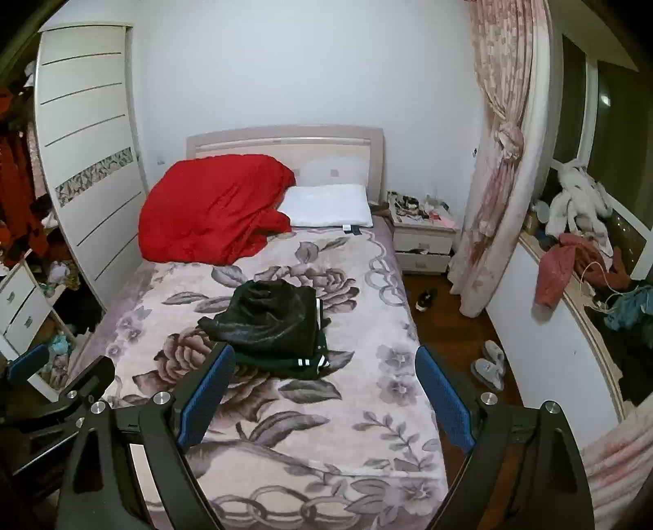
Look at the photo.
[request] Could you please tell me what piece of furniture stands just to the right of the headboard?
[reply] A white nightstand with drawers.
[request] Work out how far pixel (x=281, y=483) is from the flowered blanket at (x=285, y=428). (Unit: mm)
[reply] 220 mm
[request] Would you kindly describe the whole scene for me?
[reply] This is a somewhat untidy bedroom with a wooden floor and white walls, centred on a bed with a floral cover, a bunched-up red quilt, a white pillow and some dark folded clothing. An open wardrobe full of clothes is on the left, while a nightstand, pink floral curtains and a windowsill piled with clothes are on the right. Black gripper jaws with blue pads reach in from the bottom corners.
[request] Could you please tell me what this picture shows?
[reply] It shows a bedroom with a bed under a floral cover, a wardrobe on the left and a curtained window on the right, seen from between robot grippers.
[request] How far away does the flowered blanket at (x=285, y=428) sit from the point where this was shot (mm)?
[reply] 790 mm
[request] Using depth, how far is pixel (x=272, y=477) from pixel (x=352, y=454) (mm)?
[reply] 291 mm
